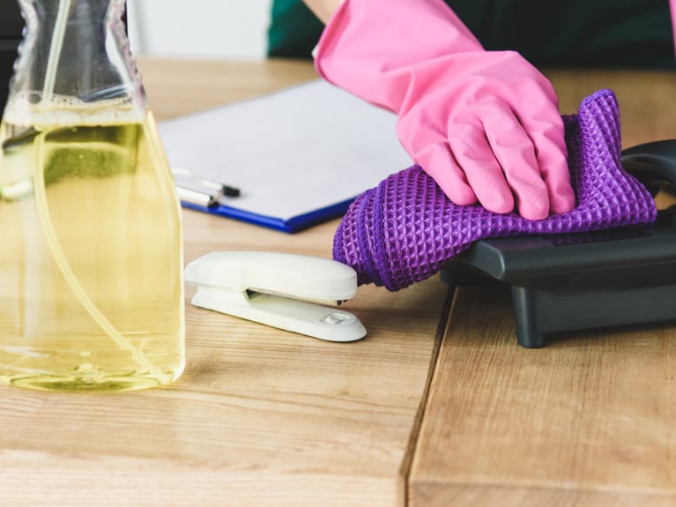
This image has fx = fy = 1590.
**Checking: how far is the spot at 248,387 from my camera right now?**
31.4 inches

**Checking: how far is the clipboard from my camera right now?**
43.1 inches

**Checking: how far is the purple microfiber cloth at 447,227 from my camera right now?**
33.1 inches

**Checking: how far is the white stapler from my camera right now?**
32.9 inches

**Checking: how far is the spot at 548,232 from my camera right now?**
32.9 inches

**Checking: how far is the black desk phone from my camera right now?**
32.2 inches

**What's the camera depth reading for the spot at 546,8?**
56.6 inches

